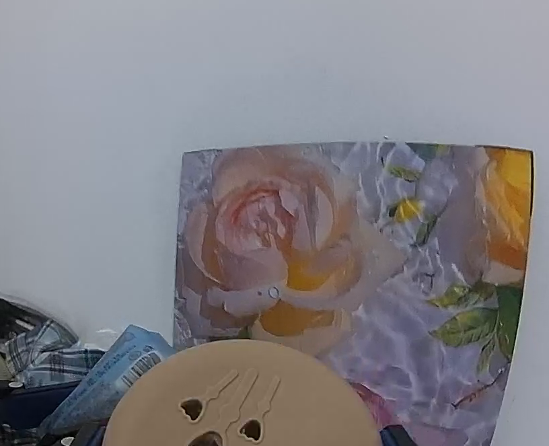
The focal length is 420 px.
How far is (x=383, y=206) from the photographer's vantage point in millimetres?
289

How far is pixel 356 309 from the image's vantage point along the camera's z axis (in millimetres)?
293

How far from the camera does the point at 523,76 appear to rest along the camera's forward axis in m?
0.252

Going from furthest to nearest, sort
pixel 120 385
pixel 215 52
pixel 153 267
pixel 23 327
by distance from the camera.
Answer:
pixel 23 327 → pixel 153 267 → pixel 215 52 → pixel 120 385

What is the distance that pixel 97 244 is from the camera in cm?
48.4

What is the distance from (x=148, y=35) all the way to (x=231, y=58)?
114 millimetres

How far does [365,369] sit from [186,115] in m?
0.283

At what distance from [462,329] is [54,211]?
1.693ft

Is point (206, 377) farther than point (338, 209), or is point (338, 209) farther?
point (338, 209)

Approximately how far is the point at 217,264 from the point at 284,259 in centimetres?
6.6

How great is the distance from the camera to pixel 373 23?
298 millimetres

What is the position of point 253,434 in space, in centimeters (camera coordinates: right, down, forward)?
(-0.5, 5.3, 9.5)

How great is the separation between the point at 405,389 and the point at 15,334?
561 millimetres

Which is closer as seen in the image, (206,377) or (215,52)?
(206,377)

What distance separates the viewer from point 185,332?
0.375 metres

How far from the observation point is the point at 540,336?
0.269 m

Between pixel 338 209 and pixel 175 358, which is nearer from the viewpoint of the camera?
pixel 175 358

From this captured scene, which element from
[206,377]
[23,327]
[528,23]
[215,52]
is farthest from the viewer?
[23,327]

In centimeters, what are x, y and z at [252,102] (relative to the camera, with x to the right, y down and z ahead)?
(-1.8, -10.8, 35.8)

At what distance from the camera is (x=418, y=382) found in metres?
0.263

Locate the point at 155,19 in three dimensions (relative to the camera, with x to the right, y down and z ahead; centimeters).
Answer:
(-11.7, -22.3, 39.3)

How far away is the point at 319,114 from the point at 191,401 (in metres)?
0.275

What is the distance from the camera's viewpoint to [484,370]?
0.790 ft
